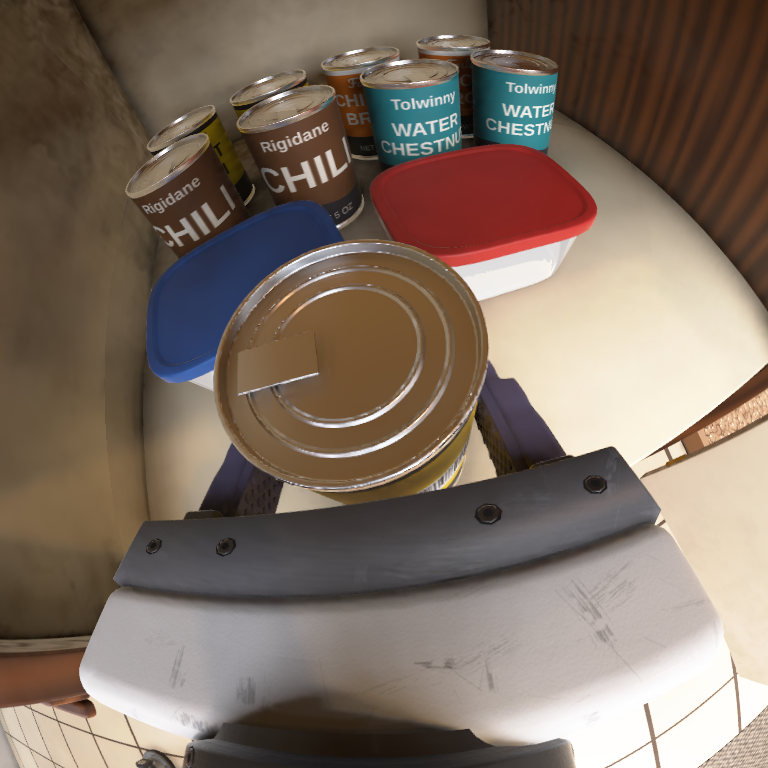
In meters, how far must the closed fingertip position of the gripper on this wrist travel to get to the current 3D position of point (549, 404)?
0.11

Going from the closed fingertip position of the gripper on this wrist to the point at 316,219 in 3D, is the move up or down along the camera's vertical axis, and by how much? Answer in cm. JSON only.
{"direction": "up", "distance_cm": 10.4}

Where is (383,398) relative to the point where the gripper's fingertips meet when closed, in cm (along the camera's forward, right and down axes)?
(-6.7, 0.4, 0.1)

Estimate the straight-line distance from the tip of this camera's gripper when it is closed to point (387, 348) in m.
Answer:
0.06

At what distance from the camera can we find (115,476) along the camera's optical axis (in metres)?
0.18

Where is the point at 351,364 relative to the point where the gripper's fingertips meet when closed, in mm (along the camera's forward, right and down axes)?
(-62, -5, -8)

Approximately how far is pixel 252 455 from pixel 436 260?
72 millimetres

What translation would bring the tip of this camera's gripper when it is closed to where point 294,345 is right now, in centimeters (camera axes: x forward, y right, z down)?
(-5.9, -2.1, -1.3)

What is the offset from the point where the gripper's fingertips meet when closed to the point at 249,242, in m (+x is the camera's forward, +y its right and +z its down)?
(0.051, -0.082, -0.093)

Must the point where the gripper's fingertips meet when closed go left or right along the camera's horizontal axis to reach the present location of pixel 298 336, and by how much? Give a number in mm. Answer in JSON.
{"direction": "left", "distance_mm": 20}

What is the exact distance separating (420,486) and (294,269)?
7.8 cm

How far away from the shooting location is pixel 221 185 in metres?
0.22

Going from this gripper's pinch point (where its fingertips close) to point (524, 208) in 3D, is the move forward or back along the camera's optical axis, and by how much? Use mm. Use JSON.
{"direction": "forward", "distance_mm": 27}

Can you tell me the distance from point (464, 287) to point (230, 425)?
0.07m

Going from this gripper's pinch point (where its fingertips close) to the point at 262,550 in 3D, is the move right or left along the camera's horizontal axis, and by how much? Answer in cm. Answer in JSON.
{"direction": "left", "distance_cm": 1.9}

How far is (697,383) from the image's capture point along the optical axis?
0.17m

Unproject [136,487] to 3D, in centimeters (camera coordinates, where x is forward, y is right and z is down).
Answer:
(19.9, -17.2, 7.2)

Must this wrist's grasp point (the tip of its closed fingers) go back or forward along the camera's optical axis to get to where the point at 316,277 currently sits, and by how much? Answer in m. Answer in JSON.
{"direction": "back", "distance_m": 0.047}

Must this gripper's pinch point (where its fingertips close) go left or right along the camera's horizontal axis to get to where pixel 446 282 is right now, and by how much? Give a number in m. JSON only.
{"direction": "right", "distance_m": 0.021}

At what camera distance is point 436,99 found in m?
0.19
